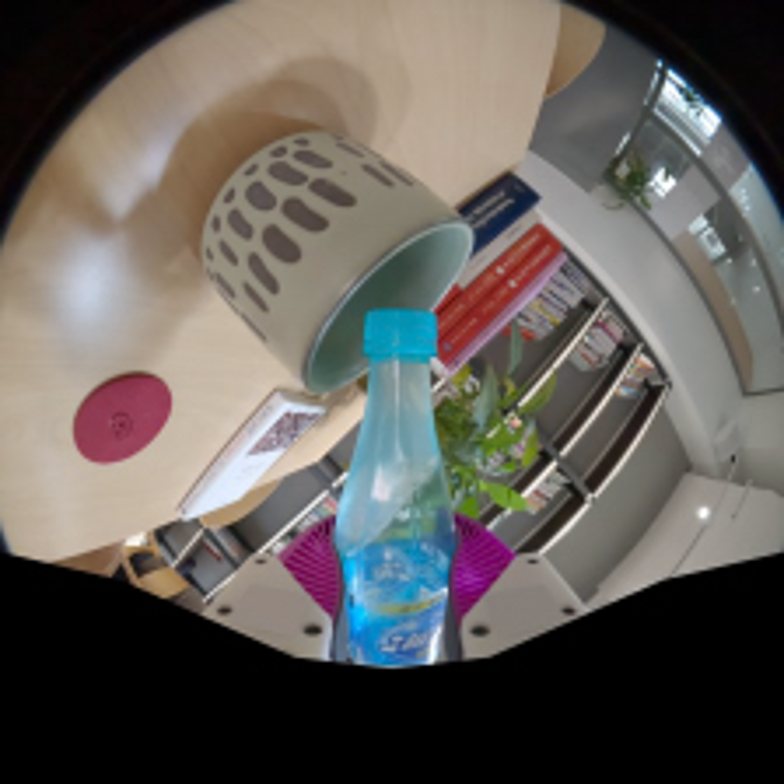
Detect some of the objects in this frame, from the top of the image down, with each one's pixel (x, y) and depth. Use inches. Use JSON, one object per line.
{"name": "dark blue book", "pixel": [491, 211], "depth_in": 11.0}
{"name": "white spotted pot", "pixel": [316, 232], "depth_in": 3.1}
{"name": "red book", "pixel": [530, 243], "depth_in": 11.3}
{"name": "red book", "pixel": [519, 285], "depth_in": 11.5}
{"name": "white QR code sign", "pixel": [281, 421], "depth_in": 13.8}
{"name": "bookshelf", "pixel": [586, 428], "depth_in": 63.1}
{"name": "bookshelf", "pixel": [204, 558], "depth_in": 83.7}

